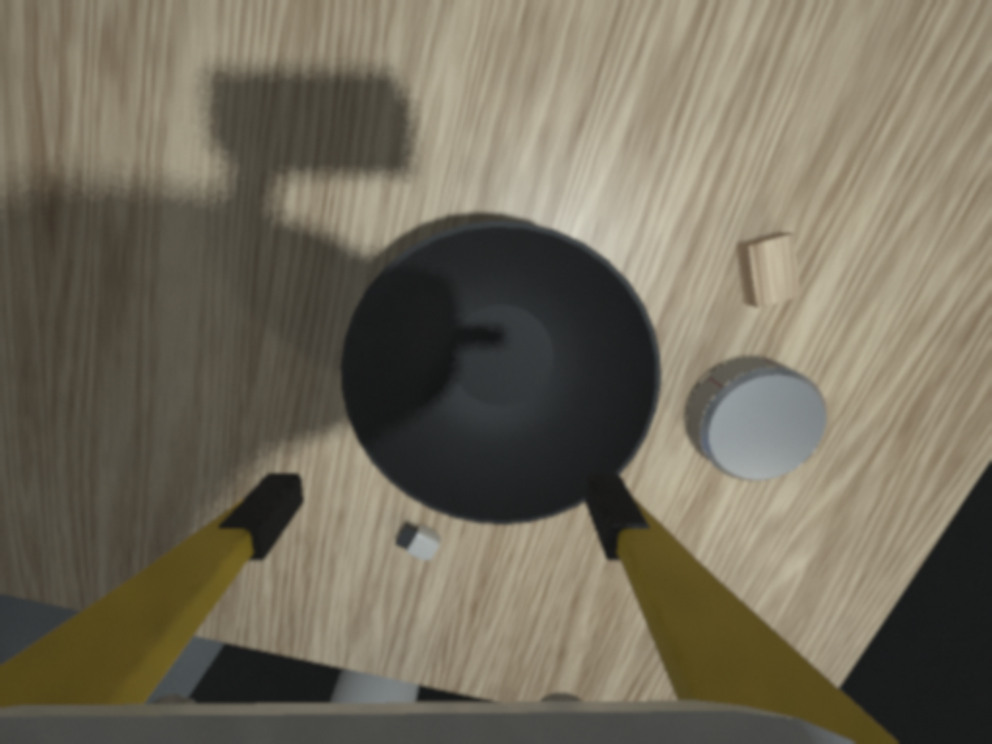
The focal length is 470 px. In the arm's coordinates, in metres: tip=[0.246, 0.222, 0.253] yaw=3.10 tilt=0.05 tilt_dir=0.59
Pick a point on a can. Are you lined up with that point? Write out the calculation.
Can: pixel (756, 419)
Spot straight below the gripper: (482, 321)
Gap right in the picture: about 0.186 m
Gap up in the picture: about -0.057 m
Picture right, in the arm's axes = (cos(yaw), sin(yaw)) = (cos(3.10), sin(3.10)) = (-0.999, 0.042)
Picture up, in the arm's axes = (-sin(yaw), cos(yaw)) = (-0.042, -0.999)
Move = gap right * picture right + gap up * picture up = 0.186 * (-0.999, 0.042) + (-0.057) * (-0.042, -0.999) = (-0.183, 0.065) m
New position = tip + move = (0.246, 0.222) + (-0.183, 0.065) = (0.063, 0.287) m
Length of the move = sqrt((-0.183)^2 + 0.065^2) = 0.194 m
Lined up (within 0.02 m)? 0.194 >= 0.02, so no
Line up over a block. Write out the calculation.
Block: pixel (768, 270)
Spot straight below the gripper: (482, 321)
Gap right in the picture: about 0.185 m
Gap up in the picture: about 0.040 m
Picture right, in the arm's axes = (cos(yaw), sin(yaw)) = (cos(3.10), sin(3.10)) = (-0.999, 0.042)
Picture up, in the arm's axes = (-sin(yaw), cos(yaw)) = (-0.042, -0.999)
Move = gap right * picture right + gap up * picture up = 0.185 * (-0.999, 0.042) + 0.040 * (-0.042, -0.999) = (-0.186, -0.032) m
New position = tip + move = (0.246, 0.222) + (-0.186, -0.032) = (0.060, 0.190) m
Length of the move = sqrt((-0.186)^2 + (-0.032)^2) = 0.189 m
Lined up to begin with (within 0.02 m)? 0.189 >= 0.02, so no
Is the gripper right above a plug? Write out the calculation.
Plug: pixel (419, 541)
Spot straight below the gripper: (482, 321)
Gap right in the picture: about -0.049 m
Gap up in the picture: about -0.177 m
Picture right, in the arm's axes = (cos(yaw), sin(yaw)) = (cos(3.10), sin(3.10)) = (-0.999, 0.042)
Picture up, in the arm's axes = (-sin(yaw), cos(yaw)) = (-0.042, -0.999)
Move = gap right * picture right + gap up * picture up = -0.049 * (-0.999, 0.042) + (-0.177) * (-0.042, -0.999) = (0.056, 0.175) m
New position = tip + move = (0.246, 0.222) + (0.056, 0.175) = (0.302, 0.397) m
Length of the move = sqrt(0.056^2 + 0.175^2) = 0.184 m
Lined up (within 0.02 m)? 0.184 >= 0.02, so no
